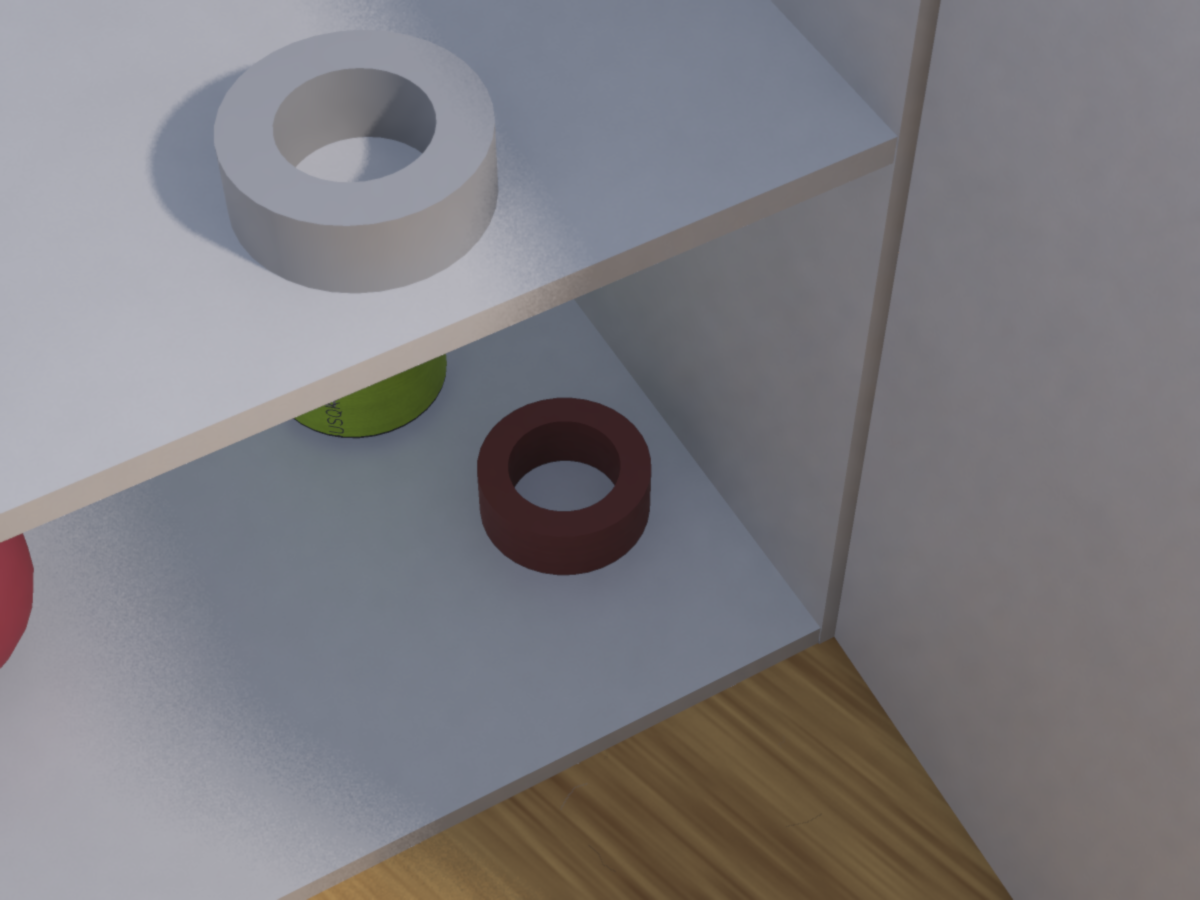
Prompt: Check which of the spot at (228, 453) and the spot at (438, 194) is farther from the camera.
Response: the spot at (228, 453)

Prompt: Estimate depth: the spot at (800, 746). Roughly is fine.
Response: 572 millimetres

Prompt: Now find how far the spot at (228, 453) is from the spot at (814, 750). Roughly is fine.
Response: 194 millimetres

